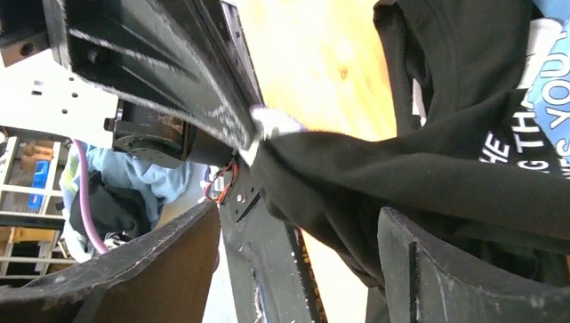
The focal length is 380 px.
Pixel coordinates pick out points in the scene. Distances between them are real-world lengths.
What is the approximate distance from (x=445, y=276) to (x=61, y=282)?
0.075m

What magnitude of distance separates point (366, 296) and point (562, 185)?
6.69 inches

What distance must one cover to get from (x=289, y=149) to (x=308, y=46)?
0.903 feet

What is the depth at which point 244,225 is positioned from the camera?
439mm

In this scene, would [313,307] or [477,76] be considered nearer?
[477,76]

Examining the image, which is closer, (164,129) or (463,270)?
(463,270)

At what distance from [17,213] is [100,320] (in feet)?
14.697

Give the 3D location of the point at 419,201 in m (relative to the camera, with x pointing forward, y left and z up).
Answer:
(0.140, -0.051, -0.015)

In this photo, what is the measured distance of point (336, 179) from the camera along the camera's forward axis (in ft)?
0.482

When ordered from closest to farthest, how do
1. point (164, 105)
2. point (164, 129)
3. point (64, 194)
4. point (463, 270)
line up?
1. point (463, 270)
2. point (164, 105)
3. point (164, 129)
4. point (64, 194)

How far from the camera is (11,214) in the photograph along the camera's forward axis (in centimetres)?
375.7

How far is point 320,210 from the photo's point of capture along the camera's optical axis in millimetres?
157

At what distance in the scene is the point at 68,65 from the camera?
0.526 ft

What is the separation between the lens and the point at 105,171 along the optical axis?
2.240 feet

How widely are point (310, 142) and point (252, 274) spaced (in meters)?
0.279

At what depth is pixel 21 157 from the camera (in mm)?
3751

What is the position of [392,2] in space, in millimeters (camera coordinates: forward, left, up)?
(255, -74, 109)

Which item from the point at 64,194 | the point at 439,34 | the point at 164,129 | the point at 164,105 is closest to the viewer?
the point at 164,105

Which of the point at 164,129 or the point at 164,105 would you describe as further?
the point at 164,129

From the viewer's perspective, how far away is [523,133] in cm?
17.3

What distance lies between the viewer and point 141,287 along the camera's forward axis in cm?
8.6

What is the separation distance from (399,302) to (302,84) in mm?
316

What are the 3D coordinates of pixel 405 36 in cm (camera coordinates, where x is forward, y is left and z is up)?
(27.5, -8.9, 9.2)
